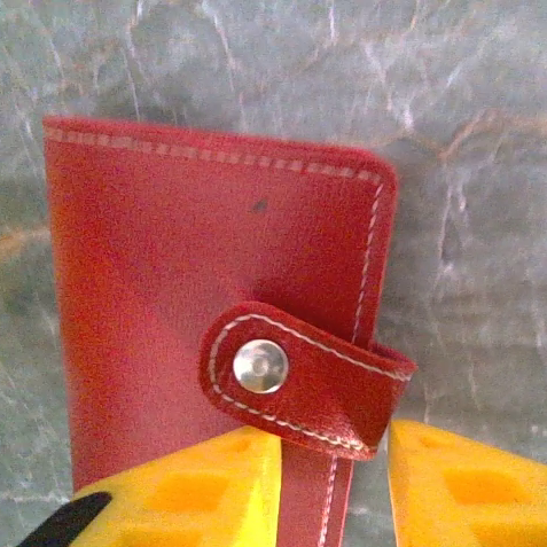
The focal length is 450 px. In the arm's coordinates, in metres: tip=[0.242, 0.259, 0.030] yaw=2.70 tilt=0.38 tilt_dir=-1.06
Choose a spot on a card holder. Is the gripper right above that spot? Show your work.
Card holder: at (190, 264)
Going straight down, the gripper lands at: (333, 440)
Offset right in the picture: about -0.030 m
Offset up in the picture: about 0.037 m
Picture right, in the arm's axes = (cos(yaw), sin(yaw)) = (cos(2.70), sin(2.70)) = (-0.904, 0.427)
Picture up, in the arm's axes = (-sin(yaw), cos(yaw)) = (-0.427, -0.904)
Move = offset right * picture right + offset up * picture up = -0.030 * (-0.904, 0.427) + 0.037 * (-0.427, -0.904) = (0.011, -0.046) m
New position = tip + move = (0.242, 0.259) + (0.011, -0.046) = (0.253, 0.213) m
Length of the move = sqrt(0.011^2 + (-0.046)^2) = 0.047 m
Lined up (within 0.02 m)? 0.047 >= 0.02, so no
